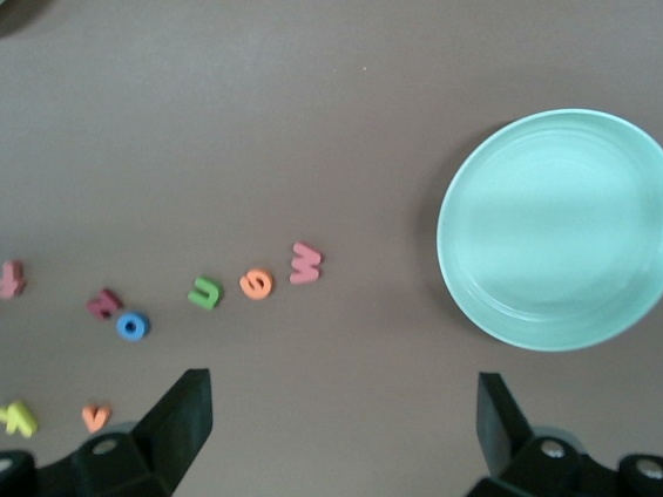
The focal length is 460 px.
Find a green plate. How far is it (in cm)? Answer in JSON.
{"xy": [562, 229], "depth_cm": 38.0}
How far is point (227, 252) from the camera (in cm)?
39.5
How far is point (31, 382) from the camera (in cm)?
42.7
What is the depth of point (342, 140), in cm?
37.2
